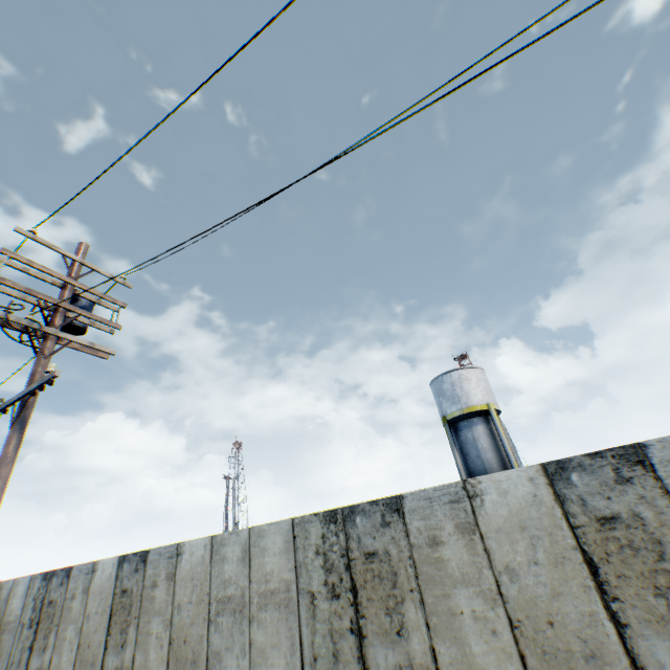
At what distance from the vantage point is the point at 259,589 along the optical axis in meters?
6.87

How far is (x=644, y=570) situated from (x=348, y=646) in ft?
15.0

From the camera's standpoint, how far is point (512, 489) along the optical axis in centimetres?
531

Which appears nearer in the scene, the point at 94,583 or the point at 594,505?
the point at 594,505

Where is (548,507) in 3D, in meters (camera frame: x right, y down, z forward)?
(3.18, 2.57, 5.00)

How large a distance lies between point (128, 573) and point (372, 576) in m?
7.27

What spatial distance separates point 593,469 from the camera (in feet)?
16.1

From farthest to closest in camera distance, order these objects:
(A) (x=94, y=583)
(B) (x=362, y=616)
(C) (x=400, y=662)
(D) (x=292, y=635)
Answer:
(A) (x=94, y=583) → (D) (x=292, y=635) → (B) (x=362, y=616) → (C) (x=400, y=662)

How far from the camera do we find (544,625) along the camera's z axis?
4.53 meters

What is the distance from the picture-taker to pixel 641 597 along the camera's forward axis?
4188 mm

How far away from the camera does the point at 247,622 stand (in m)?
6.72

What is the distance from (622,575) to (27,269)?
11.1m

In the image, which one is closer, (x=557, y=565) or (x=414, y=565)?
(x=557, y=565)

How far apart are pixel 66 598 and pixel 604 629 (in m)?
13.3

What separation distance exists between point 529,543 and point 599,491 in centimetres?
125

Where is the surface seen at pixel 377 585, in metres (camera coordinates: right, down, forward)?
(0.73, 4.32, 5.77)

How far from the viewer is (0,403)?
6188 mm

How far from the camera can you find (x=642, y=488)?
4.56 metres

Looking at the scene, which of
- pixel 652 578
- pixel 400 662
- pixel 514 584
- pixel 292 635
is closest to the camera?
pixel 652 578

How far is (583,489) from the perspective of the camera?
4.87 metres

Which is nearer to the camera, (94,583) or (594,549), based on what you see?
(594,549)

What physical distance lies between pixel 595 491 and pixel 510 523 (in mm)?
1275

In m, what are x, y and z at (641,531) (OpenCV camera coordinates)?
(4.03, 2.58, 4.41)
